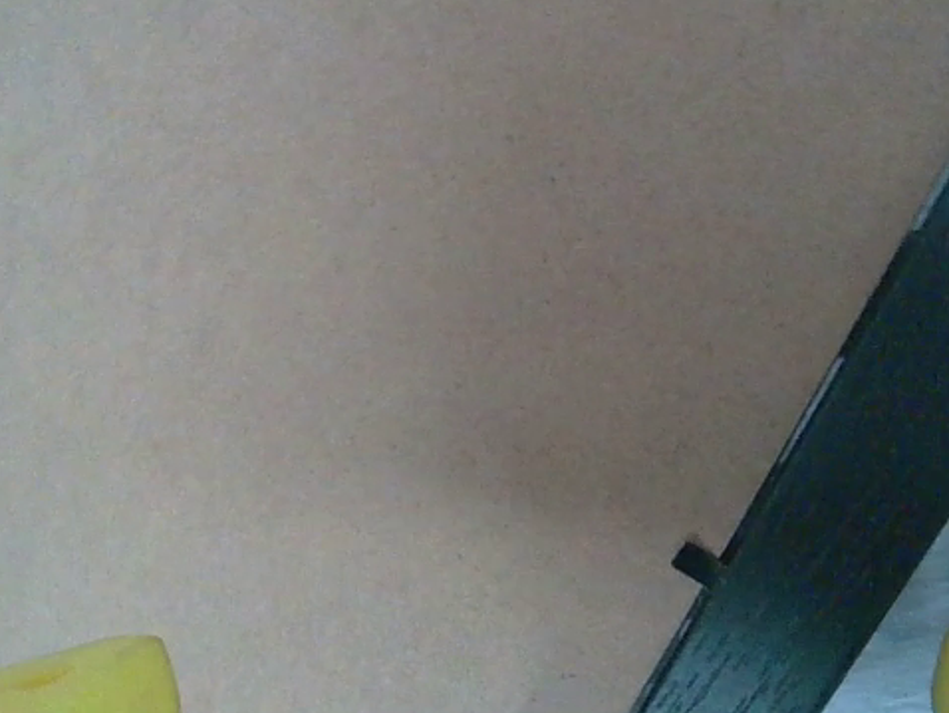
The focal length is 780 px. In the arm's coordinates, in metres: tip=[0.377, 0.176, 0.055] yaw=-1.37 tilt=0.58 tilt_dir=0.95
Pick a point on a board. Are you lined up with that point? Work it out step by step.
Board: at (348, 255)
Going straight down, the gripper lands at: (635, 593)
Gap right in the image ≈ -0.051 m
Gap up in the image ≈ 0.056 m
Image right, in the arm's axes = (cos(yaw), sin(yaw)) = (cos(-1.37), sin(-1.37)) = (0.199, -0.980)
Image up, in the arm's axes = (-sin(yaw), cos(yaw)) = (0.980, 0.199)
Move = gap right × image right + gap up × image up = -0.051 × (0.199, -0.980) + 0.056 × (0.980, 0.199) = (0.045, 0.061) m
Goal = tip + move = (0.377, 0.176) + (0.045, 0.061) = (0.422, 0.237) m
Length of the move = √(0.045² + 0.061²) = 0.076 m
Lined up (within 0.02 m)? 0.076 ≥ 0.02, so no
